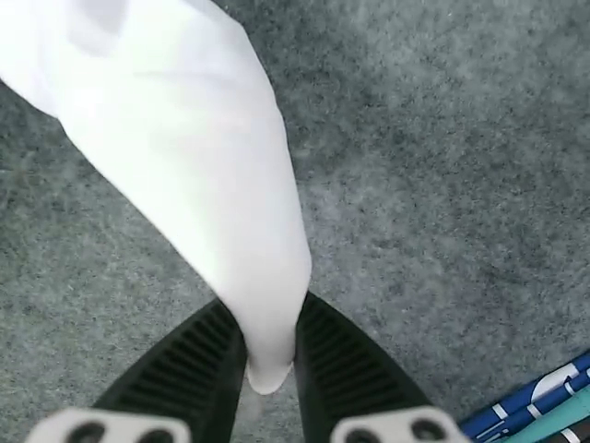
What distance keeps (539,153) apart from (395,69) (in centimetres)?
8.1

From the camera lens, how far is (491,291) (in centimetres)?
22.5

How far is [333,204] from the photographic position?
20.5cm

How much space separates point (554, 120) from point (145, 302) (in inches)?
8.73

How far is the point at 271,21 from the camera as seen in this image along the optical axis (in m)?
0.18

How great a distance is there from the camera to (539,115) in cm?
19.3

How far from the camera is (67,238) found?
207 mm

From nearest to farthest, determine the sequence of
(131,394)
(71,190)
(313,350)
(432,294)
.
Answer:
1. (131,394)
2. (313,350)
3. (71,190)
4. (432,294)

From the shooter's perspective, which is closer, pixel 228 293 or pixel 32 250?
pixel 228 293

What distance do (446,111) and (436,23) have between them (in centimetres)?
3.7

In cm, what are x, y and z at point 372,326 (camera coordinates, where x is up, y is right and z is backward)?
(-5.8, 3.8, -23.1)

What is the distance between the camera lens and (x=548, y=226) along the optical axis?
0.21 metres

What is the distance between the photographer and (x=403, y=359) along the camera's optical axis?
24.0cm

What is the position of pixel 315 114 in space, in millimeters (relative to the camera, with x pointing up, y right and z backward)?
(49, 5, -190)

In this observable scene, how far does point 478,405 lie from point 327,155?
181 mm

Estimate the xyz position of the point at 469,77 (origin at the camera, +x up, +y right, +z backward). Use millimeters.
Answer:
(64, 74, -187)

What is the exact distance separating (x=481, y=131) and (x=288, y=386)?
17.3 centimetres

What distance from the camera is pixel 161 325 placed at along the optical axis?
0.744ft

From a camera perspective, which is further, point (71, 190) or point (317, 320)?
point (71, 190)

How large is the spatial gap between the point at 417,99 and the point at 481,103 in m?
0.03

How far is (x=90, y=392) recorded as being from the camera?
24.2 centimetres

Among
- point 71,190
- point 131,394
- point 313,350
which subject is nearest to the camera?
point 131,394
